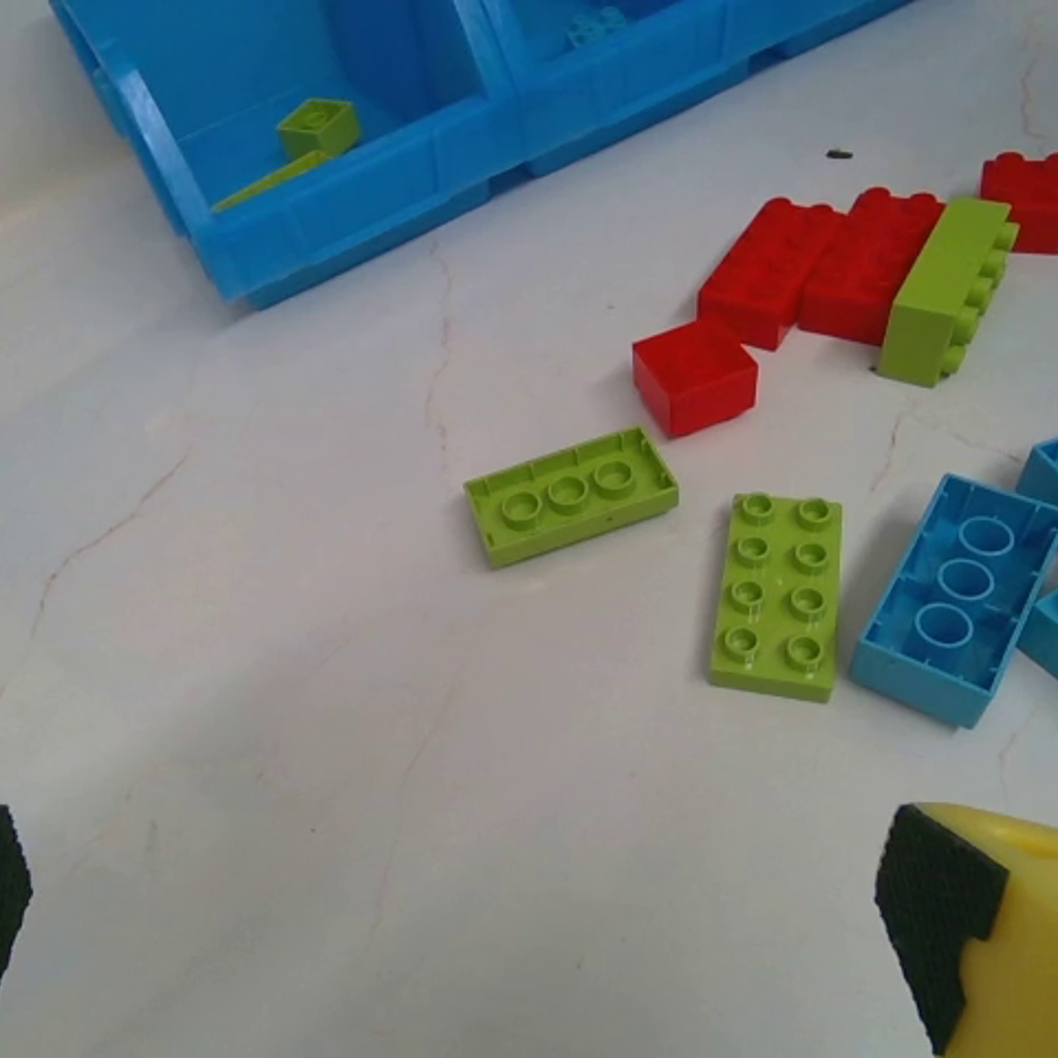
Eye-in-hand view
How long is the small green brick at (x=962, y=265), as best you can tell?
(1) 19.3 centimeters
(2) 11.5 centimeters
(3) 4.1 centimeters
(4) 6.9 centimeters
4
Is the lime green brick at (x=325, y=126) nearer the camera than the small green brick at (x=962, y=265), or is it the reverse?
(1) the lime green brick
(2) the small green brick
2
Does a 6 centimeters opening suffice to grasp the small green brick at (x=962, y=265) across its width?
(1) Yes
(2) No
1
